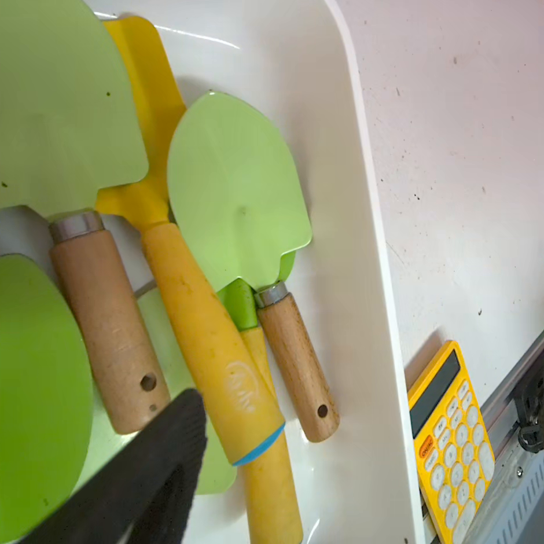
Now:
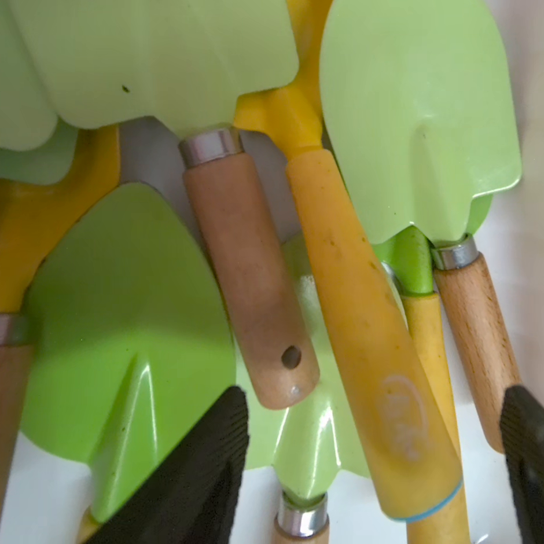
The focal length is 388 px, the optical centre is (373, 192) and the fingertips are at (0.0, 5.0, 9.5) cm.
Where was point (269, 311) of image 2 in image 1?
[130, 347]
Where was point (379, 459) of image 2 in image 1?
[227, 421]
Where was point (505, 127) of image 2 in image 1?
[298, 206]
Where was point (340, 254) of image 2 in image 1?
[190, 290]
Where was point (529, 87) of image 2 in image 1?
[310, 180]
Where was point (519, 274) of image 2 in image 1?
[317, 305]
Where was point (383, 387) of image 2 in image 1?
[227, 371]
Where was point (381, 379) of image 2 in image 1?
[225, 366]
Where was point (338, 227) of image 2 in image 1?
[187, 272]
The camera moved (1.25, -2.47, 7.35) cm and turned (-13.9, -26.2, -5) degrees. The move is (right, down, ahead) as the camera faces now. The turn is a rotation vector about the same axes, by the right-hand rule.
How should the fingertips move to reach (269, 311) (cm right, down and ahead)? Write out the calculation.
Match in image 1: (130, 347)
Lens distortion: small
Without the rotation = (130, 347) rotated by (13.9, 26.2, 5) degrees = (334, 220)
Parallax in y = 220 - 311 = -91 px
Pixels from centre = 220 - 192 = 28 px
Depth = (focal length × move down - pixels from centre × move ahead) / parallax = (388 × (-2.47) - 28 × 7.35) / (-91) = (-958.36 - 205.8) / (-91) = -1164.16 / (-91) = 12.8 cm
Right of the camera ≈ -3.4 cm
Down from the camera ≈ 3.7 cm
From the fingertips = (right, down, depth) - fingertips = (-3.4, 3.7, 12.8) - (0.0, 5.0, 9.5) = (-3.4, -1.3, 3.3) cm
Between the fingers? no
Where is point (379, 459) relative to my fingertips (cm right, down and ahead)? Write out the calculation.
Match in image 1: (227, 421)
Lens distortion: small
Without the rotation = (227, 421) rotated by (13.9, 26.2, 5) degrees = (404, 293)
Parallax in y = 293 - 459 = -166 px
Pixels from centre = 293 - 192 = 101 px
Depth = (focal length × move down - pixels from centre × move ahead) / parallax = (388 × (-2.47) - 101 × 7.35) / (-166) = (-958.36 - 742.35) / (-166) = -1700.71 / (-166) = 10.2 cm
Right of the camera ≈ 0.2 cm
Down from the camera ≈ 6.6 cm
From the fingertips = (right, down, depth) - fingertips = (0.2, 6.6, 10.2) - (0.0, 5.0, 9.5) = (0.2, 1.6, 0.7) cm
Between the fingers? maybe
